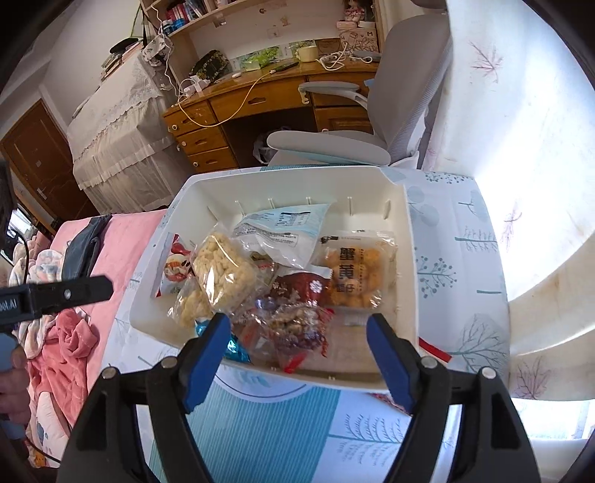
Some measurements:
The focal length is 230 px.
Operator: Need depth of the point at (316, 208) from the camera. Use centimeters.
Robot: 30.9 centimeters
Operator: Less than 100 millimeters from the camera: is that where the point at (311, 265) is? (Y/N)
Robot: N
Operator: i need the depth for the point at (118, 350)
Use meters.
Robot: 0.297 meters
